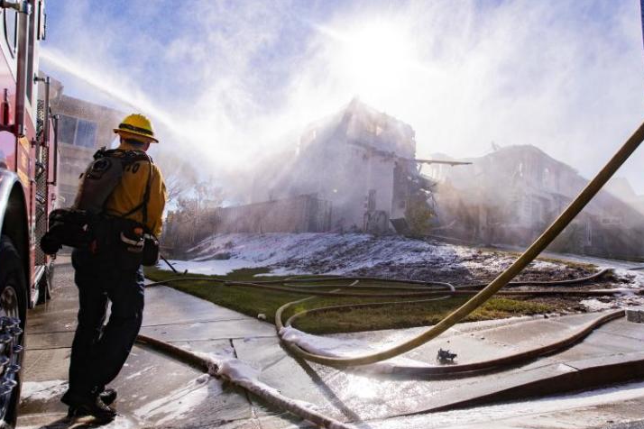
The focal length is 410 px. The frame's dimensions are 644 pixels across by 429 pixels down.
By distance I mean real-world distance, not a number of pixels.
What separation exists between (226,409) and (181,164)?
29623 mm

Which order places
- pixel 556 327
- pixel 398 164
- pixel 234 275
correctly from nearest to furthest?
pixel 556 327
pixel 234 275
pixel 398 164

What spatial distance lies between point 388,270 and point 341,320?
21.0 ft

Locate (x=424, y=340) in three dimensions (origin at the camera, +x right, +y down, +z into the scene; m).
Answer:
(0.65, 0.80, 2.59)

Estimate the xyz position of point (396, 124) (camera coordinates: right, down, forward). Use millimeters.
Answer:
(4948, -5932, 27722)

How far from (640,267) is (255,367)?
1326cm

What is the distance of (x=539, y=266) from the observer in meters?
10.3

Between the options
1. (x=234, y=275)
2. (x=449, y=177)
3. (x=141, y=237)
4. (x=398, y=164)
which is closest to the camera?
(x=141, y=237)

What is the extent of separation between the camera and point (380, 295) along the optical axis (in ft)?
21.0

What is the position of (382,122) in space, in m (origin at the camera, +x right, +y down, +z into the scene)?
(3.91, -5.90, 26.77)

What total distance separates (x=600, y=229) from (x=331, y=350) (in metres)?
26.5

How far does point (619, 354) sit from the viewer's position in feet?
11.1

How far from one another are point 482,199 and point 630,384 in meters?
20.1

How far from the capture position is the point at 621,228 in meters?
24.5

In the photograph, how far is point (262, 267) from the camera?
14.6 meters

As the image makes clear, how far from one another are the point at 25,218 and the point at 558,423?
314cm

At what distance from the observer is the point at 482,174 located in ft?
96.8

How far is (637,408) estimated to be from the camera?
254 cm

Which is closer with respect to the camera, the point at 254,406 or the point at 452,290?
the point at 254,406

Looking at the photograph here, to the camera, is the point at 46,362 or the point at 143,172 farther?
the point at 46,362

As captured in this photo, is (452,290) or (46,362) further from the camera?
(452,290)

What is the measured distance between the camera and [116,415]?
2.44m

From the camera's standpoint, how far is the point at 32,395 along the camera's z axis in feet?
8.80
